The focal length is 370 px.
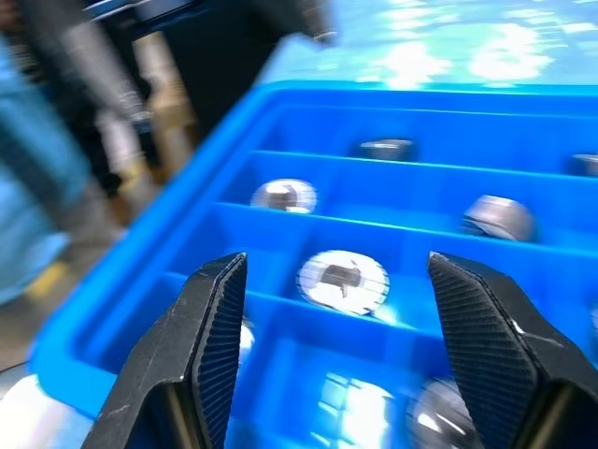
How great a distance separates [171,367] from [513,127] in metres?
0.210

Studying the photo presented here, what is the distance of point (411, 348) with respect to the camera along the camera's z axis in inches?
5.57

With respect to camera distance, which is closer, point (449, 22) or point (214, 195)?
point (214, 195)

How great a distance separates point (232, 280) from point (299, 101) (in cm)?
16.7

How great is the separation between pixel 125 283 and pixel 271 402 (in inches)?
2.99

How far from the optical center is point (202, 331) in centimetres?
6.8

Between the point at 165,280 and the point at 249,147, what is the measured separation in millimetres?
97

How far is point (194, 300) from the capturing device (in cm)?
7.4

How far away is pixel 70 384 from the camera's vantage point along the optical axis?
11.8cm

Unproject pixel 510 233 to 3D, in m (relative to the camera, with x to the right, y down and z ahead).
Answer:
(0.096, 0.003, 0.162)

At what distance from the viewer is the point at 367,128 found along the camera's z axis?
0.732ft

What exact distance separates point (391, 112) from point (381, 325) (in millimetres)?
129

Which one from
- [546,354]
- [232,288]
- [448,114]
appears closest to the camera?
[546,354]

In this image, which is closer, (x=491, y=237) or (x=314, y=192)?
(x=491, y=237)

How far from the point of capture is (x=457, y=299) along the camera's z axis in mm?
85

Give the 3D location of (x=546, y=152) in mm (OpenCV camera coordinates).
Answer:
(137, -41, 199)

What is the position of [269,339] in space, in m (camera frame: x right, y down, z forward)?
(-0.011, 0.049, 0.161)

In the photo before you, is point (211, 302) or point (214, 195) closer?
point (211, 302)

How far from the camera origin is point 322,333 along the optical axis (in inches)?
6.19

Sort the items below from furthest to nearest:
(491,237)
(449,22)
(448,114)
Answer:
(449,22)
(448,114)
(491,237)

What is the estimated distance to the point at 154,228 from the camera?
6.35 inches

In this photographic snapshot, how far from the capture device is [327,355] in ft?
0.530

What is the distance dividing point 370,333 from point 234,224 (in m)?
0.087
